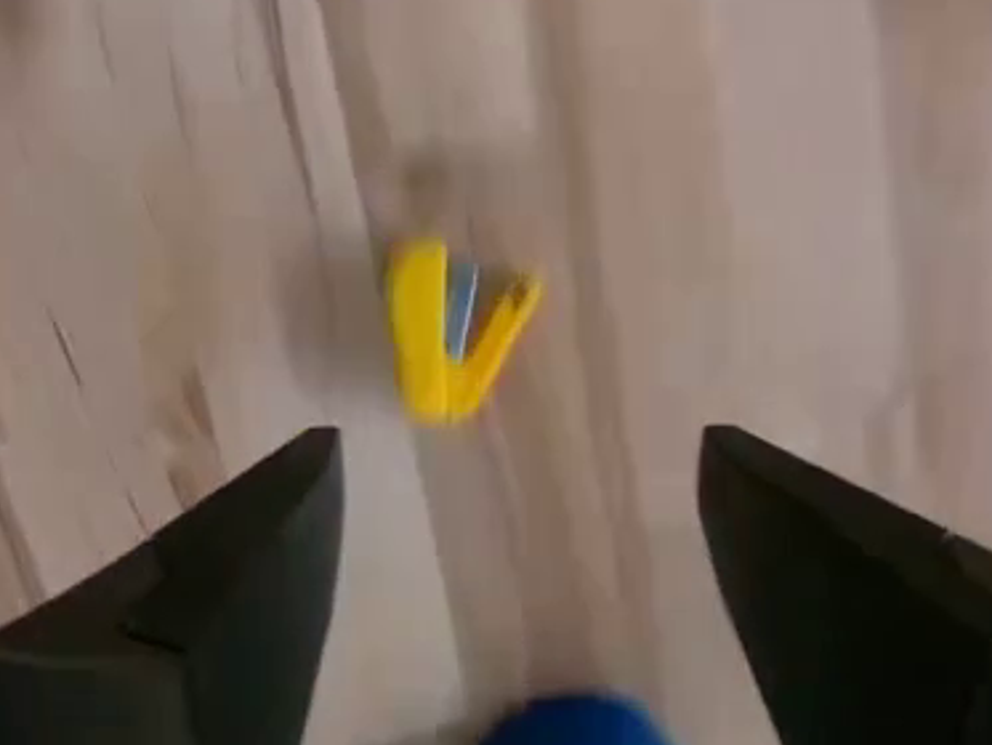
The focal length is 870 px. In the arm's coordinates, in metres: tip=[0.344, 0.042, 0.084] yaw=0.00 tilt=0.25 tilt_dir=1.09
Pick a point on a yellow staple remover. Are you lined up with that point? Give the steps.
Yellow staple remover: pixel (458, 325)
Where the gripper would land: (453, 349)
Error right in the picture ≈ 0.002 m
Error up in the picture ≈ 0.003 m
Picture right, in the arm's axes = (cos(yaw), sin(yaw)) = (cos(0.00), sin(0.00)) = (1.000, 0.000)
Picture up, in the arm's axes = (-sin(yaw), cos(yaw)) = (0.000, 1.000)
Move = error right * picture right + error up * picture up = 0.002 * (1.000, 0.000) + 0.003 * (0.000, 1.000) = (0.002, 0.003) m
Goal = tip + move = (0.344, 0.042) + (0.002, 0.003) = (0.346, 0.045) m
Distance to move = sqrt(0.002^2 + 0.003^2) = 0.004 m
Lined up (within 0.02 m)? 0.004 < 0.02, so yes
